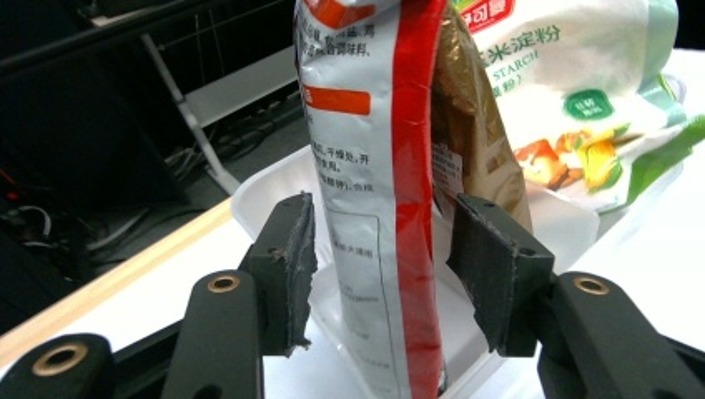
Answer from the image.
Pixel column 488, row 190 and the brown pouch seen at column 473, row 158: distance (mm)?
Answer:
13 millimetres
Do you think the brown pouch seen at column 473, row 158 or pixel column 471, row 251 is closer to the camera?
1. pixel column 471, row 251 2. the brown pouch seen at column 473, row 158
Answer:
1
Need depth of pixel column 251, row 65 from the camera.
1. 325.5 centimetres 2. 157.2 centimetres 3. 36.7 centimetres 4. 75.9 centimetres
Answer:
2
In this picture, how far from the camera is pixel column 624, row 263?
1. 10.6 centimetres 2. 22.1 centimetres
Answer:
2
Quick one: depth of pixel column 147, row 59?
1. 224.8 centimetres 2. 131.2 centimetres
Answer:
2
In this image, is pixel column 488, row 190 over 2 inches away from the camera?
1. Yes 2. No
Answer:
1
